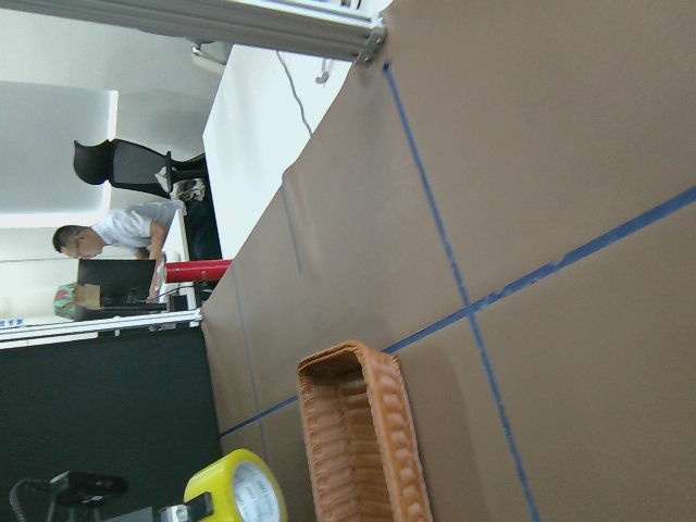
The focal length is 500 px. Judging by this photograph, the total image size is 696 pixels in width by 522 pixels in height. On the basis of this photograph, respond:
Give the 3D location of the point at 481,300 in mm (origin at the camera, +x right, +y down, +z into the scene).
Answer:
(143, 45, 547)

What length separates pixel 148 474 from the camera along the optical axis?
1.42 meters

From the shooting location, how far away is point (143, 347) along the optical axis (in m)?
1.54

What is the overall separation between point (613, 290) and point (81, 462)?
56.66 inches

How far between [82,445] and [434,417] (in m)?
1.17

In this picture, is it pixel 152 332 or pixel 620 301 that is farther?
pixel 152 332

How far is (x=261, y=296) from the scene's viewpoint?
115.2 cm

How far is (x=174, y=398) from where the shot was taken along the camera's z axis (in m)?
1.53

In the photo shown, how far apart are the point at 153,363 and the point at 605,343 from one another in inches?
55.30

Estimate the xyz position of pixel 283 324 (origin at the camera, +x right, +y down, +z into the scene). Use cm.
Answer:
(-13.7, 13.5, 104.3)

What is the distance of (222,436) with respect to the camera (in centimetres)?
151.7

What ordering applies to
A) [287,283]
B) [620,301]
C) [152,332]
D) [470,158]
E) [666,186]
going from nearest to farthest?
[666,186] < [620,301] < [470,158] < [287,283] < [152,332]

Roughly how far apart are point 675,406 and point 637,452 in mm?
55

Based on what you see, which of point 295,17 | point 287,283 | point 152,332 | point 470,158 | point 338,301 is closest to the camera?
point 470,158

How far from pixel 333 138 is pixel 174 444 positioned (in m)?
1.11

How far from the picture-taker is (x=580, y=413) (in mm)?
449

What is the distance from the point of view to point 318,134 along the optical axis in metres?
0.86

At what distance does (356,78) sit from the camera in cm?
74.4

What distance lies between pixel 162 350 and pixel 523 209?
135.4 centimetres

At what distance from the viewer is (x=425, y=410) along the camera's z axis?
641 millimetres

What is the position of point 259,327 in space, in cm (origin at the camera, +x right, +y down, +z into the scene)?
(-20.9, 15.9, 117.0)
